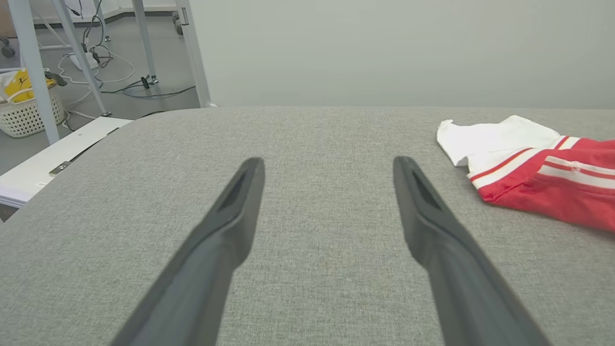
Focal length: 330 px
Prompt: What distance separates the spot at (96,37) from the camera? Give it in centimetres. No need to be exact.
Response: About 218 cm.

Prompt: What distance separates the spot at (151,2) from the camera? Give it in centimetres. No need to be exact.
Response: About 274 cm.

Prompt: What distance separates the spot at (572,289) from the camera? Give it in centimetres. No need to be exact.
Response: About 21 cm.

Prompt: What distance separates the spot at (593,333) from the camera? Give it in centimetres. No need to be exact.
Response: About 19 cm.

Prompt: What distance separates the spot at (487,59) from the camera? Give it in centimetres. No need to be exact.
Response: About 61 cm.

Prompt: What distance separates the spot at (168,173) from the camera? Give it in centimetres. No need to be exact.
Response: About 34 cm.

